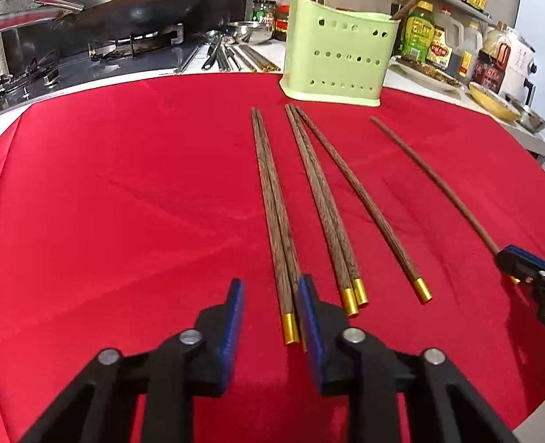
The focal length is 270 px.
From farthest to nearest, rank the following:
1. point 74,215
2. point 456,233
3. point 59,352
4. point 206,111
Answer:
point 206,111 > point 456,233 > point 74,215 > point 59,352

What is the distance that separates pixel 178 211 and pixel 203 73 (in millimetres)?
303

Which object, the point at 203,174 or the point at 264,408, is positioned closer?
the point at 264,408

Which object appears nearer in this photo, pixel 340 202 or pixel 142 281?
pixel 142 281

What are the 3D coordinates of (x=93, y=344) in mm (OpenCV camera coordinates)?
(-95, 66, 110)

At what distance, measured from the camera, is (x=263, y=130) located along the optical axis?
0.253m

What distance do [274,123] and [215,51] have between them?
37.2cm

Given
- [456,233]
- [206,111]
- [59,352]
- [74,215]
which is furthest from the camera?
[206,111]

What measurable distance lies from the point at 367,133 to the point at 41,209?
0.333 m

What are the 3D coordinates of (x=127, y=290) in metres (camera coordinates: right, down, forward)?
(-0.082, 0.039, 0.134)

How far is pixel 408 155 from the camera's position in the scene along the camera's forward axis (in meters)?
0.259

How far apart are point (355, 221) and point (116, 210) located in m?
0.173

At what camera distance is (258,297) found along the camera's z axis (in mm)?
142

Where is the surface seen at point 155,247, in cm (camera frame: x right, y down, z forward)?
(-7.3, 1.6, 15.6)

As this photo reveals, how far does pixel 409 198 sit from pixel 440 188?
0.051 m

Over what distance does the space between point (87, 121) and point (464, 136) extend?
1.762ft

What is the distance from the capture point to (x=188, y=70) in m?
0.397

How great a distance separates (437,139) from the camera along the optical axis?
0.299 meters

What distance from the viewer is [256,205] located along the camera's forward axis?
18.7 cm

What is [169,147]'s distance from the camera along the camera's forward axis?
22.8 cm

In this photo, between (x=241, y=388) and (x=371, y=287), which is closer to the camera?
(x=241, y=388)

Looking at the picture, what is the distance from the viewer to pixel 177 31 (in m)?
0.489

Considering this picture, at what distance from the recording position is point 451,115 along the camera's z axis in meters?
0.380
